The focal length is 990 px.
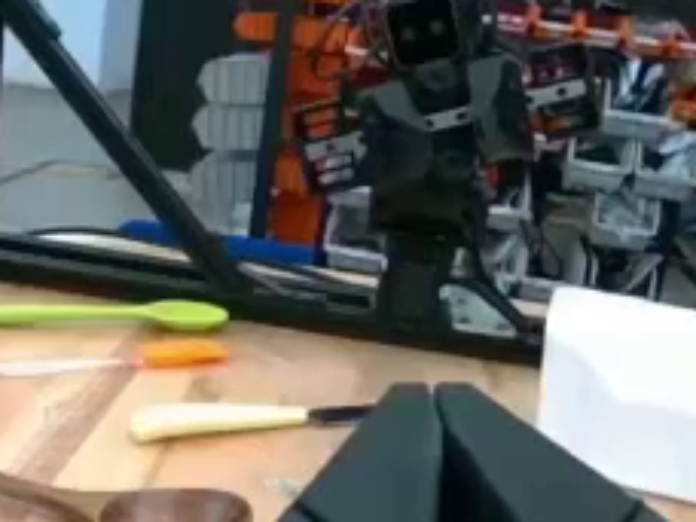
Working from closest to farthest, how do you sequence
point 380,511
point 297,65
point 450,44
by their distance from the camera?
point 380,511
point 450,44
point 297,65

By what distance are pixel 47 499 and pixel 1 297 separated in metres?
0.320

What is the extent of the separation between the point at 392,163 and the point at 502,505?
532 mm

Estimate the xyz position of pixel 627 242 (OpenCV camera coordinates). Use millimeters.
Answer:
(664, -44, 2362)

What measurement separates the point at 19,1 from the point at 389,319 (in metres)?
0.366

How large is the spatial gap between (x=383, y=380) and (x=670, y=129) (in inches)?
69.41

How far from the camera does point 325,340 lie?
0.763 meters

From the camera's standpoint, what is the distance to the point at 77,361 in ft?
2.150

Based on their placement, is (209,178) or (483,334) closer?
(483,334)

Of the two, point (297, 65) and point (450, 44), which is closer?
point (450, 44)

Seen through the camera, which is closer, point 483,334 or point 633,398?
point 633,398

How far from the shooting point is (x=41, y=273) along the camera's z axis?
2.566 feet

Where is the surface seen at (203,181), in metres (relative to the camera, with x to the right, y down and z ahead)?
(-0.454, -0.249, 3.089)

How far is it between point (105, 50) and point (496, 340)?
460.9cm

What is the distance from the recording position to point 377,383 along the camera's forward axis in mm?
693

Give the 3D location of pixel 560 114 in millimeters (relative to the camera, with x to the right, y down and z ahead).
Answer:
(130, -90, 608)

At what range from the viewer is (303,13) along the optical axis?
2.848 meters

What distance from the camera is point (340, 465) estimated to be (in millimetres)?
83

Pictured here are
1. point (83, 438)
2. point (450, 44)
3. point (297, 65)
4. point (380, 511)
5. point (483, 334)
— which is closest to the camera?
point (380, 511)

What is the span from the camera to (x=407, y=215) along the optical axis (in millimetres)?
749

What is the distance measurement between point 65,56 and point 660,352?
0.478 m

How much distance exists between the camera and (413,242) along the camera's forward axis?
0.760 meters

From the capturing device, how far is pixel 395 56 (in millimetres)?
602
